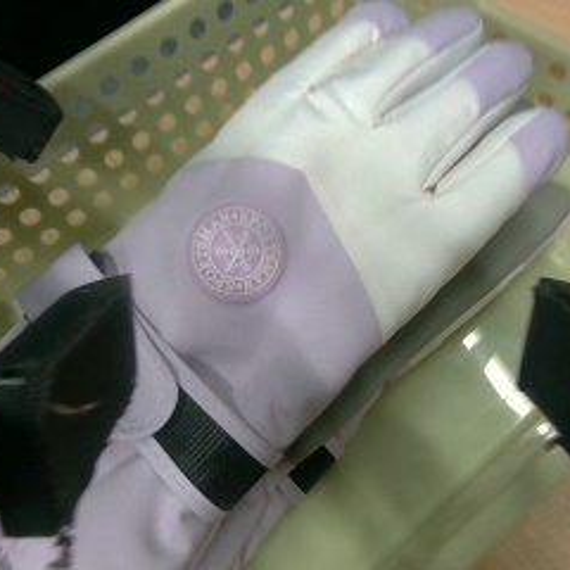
What gripper opening do I need for the round snowflake badge?
About 1.1 inches.
